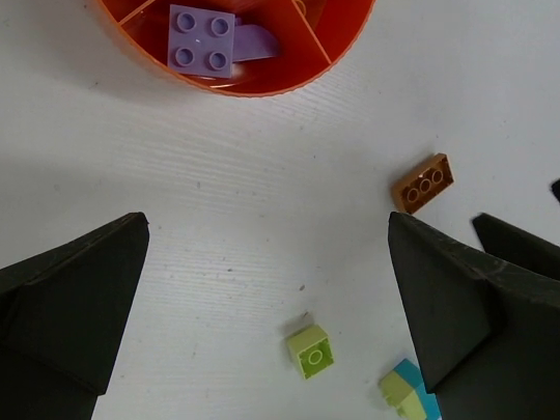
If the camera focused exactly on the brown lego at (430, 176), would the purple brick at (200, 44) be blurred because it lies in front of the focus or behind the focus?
in front of the focus

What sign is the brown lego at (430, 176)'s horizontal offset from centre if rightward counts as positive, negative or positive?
positive

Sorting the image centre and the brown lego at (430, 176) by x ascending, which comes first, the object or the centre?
the centre

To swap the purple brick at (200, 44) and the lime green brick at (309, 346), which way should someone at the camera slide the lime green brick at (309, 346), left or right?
left

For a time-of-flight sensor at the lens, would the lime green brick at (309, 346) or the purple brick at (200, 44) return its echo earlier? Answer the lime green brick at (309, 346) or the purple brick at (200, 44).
the purple brick

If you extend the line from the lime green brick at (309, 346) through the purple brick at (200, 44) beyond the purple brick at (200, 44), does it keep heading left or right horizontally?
left

